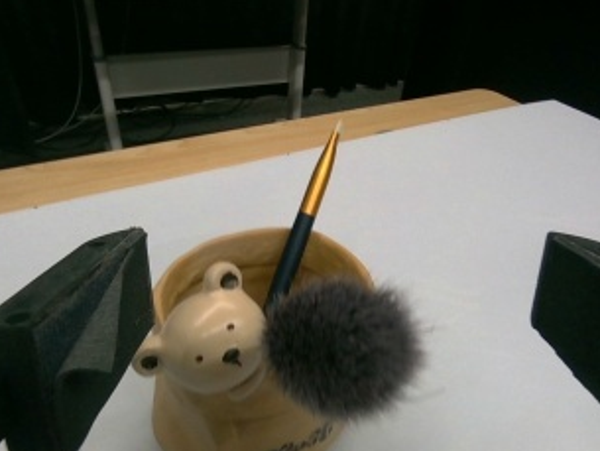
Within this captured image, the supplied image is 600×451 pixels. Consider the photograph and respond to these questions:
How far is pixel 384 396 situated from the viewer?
6.7 centimetres

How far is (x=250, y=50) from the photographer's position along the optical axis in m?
1.631

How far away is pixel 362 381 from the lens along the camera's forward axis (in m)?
0.065

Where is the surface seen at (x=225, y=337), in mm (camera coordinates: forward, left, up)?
(104, 18, -27)

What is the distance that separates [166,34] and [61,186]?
51.93 inches

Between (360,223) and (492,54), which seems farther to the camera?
(492,54)

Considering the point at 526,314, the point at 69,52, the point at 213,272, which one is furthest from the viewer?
the point at 69,52

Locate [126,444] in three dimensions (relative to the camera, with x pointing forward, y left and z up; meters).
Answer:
(0.177, 0.072, -0.091)

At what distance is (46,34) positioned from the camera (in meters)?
1.302

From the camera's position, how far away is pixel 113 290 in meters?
0.078

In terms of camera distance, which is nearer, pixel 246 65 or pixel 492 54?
pixel 492 54

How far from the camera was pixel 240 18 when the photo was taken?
5.141 ft

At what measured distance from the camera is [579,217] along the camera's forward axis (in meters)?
0.339

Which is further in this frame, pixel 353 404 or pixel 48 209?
pixel 48 209

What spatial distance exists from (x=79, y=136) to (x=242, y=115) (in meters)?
0.729

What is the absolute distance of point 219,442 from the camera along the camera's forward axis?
0.136 meters

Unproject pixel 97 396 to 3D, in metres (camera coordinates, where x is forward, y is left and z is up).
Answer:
(0.073, 0.035, -0.030)

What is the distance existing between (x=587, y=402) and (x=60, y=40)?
157.9 centimetres

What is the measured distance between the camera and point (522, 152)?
42.4 cm

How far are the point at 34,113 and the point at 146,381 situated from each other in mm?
1587

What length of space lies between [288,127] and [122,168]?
0.179 meters

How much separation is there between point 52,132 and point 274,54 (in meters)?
0.925

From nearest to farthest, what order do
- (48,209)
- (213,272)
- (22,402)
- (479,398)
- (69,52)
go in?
(22,402) → (213,272) → (479,398) → (48,209) → (69,52)
